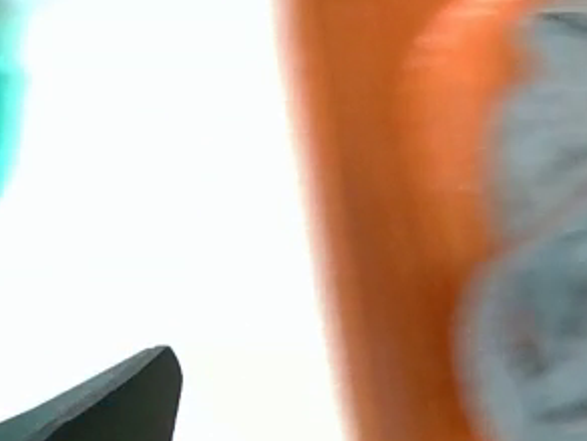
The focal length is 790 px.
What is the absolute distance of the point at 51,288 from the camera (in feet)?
1.658

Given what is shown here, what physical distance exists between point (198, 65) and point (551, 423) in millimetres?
293

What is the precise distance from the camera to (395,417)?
0.895 feet

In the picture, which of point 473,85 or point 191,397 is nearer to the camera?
point 473,85

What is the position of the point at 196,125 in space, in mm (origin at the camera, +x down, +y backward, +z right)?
(-55, -481, -56)

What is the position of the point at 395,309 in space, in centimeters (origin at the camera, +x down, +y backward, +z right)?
(3.4, -30.2, 4.0)

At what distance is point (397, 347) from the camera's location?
0.964 feet

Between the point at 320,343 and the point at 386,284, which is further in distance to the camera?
the point at 320,343

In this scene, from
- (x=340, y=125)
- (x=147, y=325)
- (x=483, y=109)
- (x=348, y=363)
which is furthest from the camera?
(x=147, y=325)

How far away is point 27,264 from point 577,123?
0.344 metres

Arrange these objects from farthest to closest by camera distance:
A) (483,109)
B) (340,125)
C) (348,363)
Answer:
(483,109)
(340,125)
(348,363)

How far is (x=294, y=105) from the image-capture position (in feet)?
0.902

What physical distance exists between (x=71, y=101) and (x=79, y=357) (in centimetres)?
15.7

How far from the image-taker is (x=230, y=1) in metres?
0.481

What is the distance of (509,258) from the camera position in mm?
335

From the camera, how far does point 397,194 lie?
34.1 centimetres

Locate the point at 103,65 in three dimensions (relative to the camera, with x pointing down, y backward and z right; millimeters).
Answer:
(-94, -507, -114)

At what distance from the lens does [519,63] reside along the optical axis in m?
0.379

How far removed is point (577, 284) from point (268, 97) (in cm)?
21.7

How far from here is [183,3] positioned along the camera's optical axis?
0.492 metres

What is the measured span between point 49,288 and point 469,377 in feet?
0.925

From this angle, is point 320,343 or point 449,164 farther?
point 320,343
